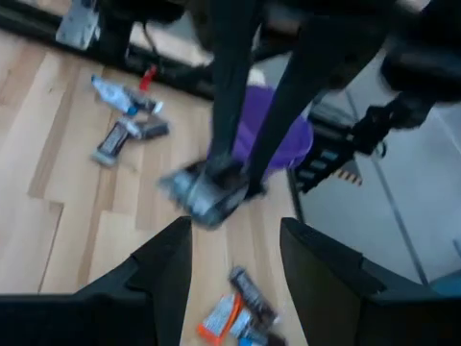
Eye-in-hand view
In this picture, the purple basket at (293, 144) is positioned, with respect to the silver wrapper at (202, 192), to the right.
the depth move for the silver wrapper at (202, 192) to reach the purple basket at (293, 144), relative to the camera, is farther
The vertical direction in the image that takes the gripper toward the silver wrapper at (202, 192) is up.
